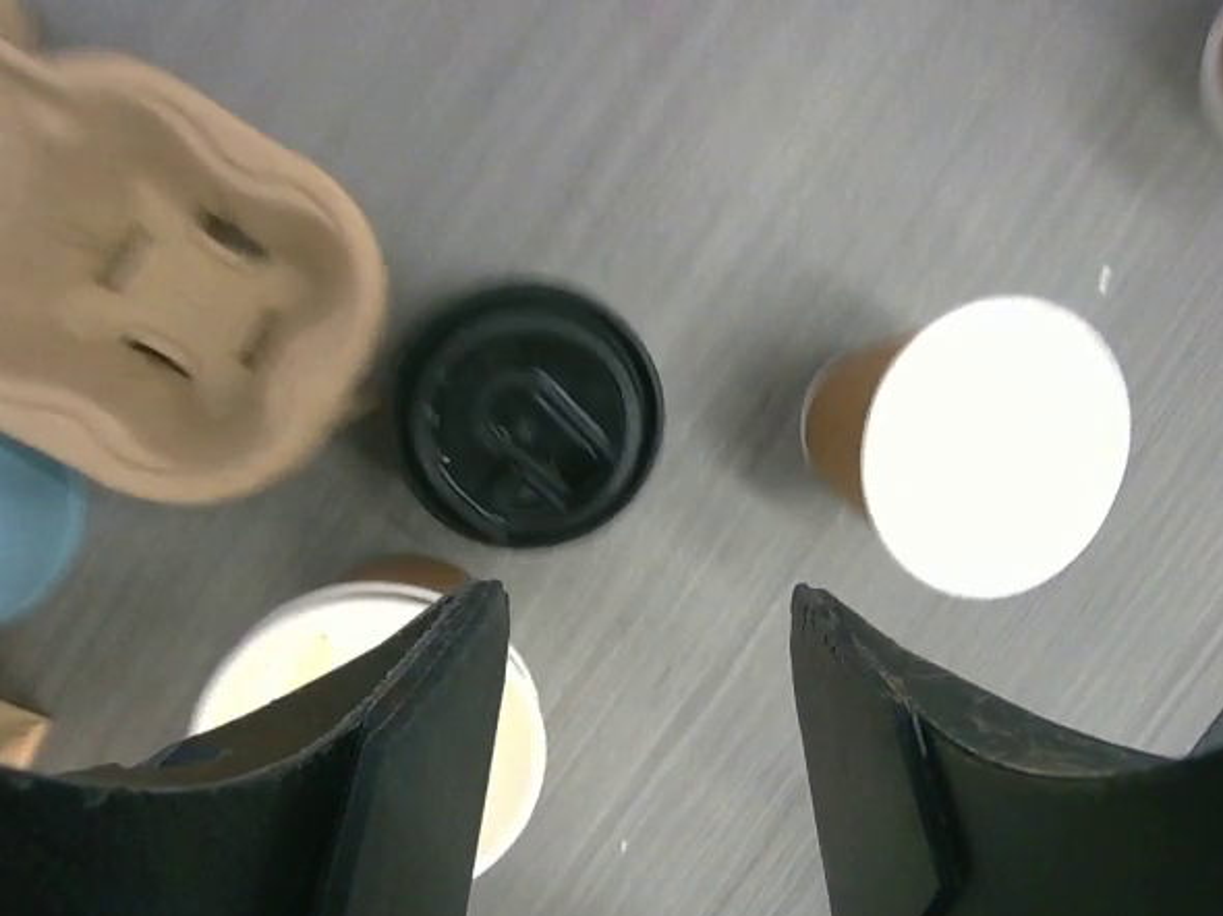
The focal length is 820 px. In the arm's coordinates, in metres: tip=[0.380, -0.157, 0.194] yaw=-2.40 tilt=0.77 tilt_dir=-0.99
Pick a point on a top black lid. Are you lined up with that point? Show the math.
Top black lid: pixel (527, 388)
Where the gripper would land if lowered straight down: (592, 512)
Error right in the image ≈ -0.021 m
Error up in the image ≈ 0.041 m
Image right, in the arm's axes = (cos(yaw), sin(yaw)) = (cos(-2.40), sin(-2.40)) = (-0.737, -0.675)
Image up, in the arm's axes = (-sin(yaw), cos(yaw)) = (0.675, -0.737)
Move = error right * image right + error up * image up = -0.021 * (-0.737, -0.675) + 0.041 * (0.675, -0.737) = (0.043, -0.016) m
New position = tip + move = (0.380, -0.157) + (0.043, -0.016) = (0.423, -0.173) m
Distance to move = sqrt(0.043^2 + (-0.016)^2) = 0.046 m
Lined up (within 0.02 m)? 0.046 >= 0.02, so no
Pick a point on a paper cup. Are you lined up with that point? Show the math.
Paper cup: pixel (975, 436)
Where the gripper would land if lowered straight down: (592, 512)
Error right in the image ≈ 0.111 m
Error up in the image ≈ 0.027 m
Image right, in the arm's axes = (cos(yaw), sin(yaw)) = (cos(-2.40), sin(-2.40)) = (-0.737, -0.675)
Image up, in the arm's axes = (-sin(yaw), cos(yaw)) = (0.675, -0.737)
Move = error right * image right + error up * image up = 0.111 * (-0.737, -0.675) + 0.027 * (0.675, -0.737) = (-0.064, -0.095) m
New position = tip + move = (0.380, -0.157) + (-0.064, -0.095) = (0.316, -0.252) m
Distance to move = sqrt((-0.064)^2 + (-0.095)^2) = 0.115 m
Lined up (within 0.02 m)? 0.115 >= 0.02, so no
